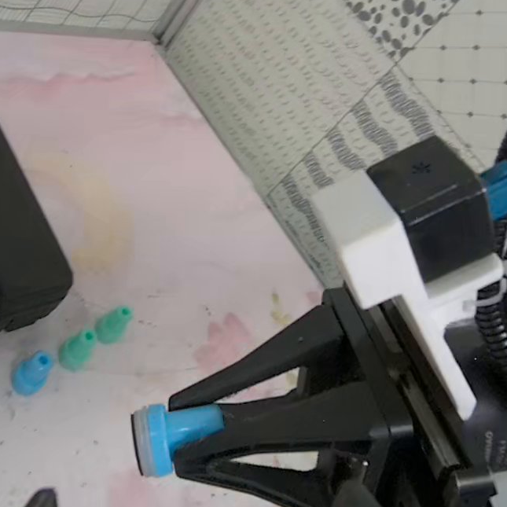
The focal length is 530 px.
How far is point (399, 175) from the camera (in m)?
0.167
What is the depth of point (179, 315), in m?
0.598
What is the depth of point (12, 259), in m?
0.427
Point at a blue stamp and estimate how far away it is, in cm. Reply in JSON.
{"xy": [174, 436], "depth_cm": 21.0}
